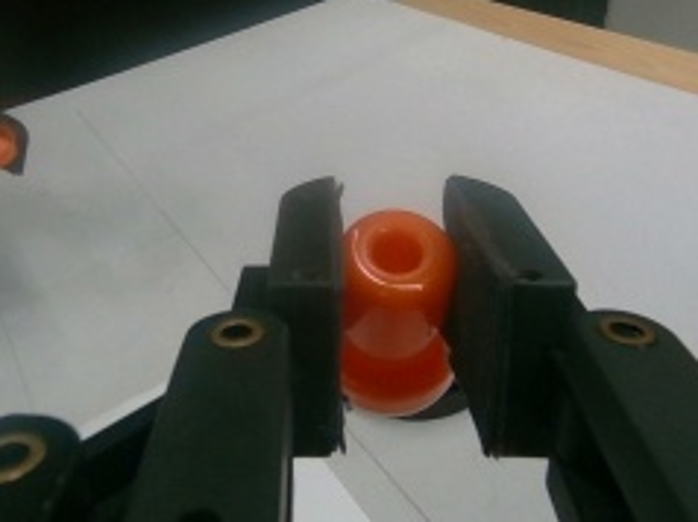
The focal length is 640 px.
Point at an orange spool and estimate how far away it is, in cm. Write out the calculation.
Position in the image: (400, 250)
Opposite edges: (396, 415), (401, 212)
Size in pixels = √((401 - 396)² + (415 - 212)²) = 203 px
True size ≈ 3.1 cm
Depth = focal length · true size / size in pixels = 640 · 3.1 / 203 = 9.8 cm
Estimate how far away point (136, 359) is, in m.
0.266
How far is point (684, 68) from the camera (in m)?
0.456
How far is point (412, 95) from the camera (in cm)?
43.4
